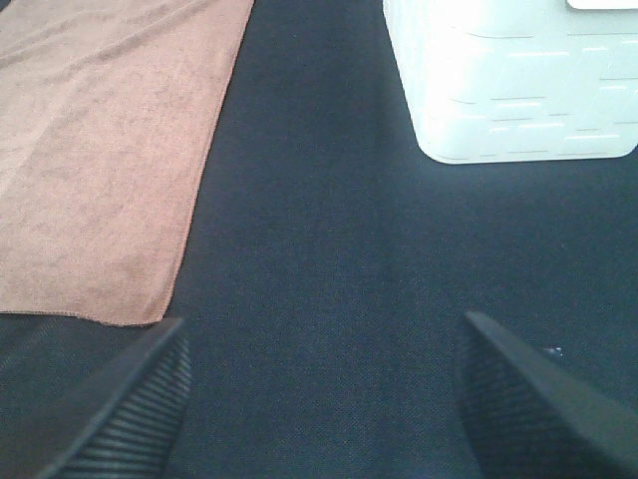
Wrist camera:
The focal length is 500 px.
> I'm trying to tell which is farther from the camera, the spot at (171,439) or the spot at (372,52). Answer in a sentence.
Between the spot at (171,439) and the spot at (372,52), the object deeper in the scene is the spot at (372,52).
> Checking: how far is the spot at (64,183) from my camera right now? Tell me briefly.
The spot at (64,183) is at a depth of 18.2 in.
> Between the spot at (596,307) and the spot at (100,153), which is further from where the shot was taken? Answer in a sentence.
Between the spot at (100,153) and the spot at (596,307), the one lying at greater depth is the spot at (100,153).
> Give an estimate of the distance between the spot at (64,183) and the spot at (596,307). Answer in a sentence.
The vector from the spot at (64,183) to the spot at (596,307) has a length of 18.2 in.
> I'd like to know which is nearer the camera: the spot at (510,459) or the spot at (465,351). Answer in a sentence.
Measured from the camera, the closer of the spot at (510,459) and the spot at (465,351) is the spot at (510,459).
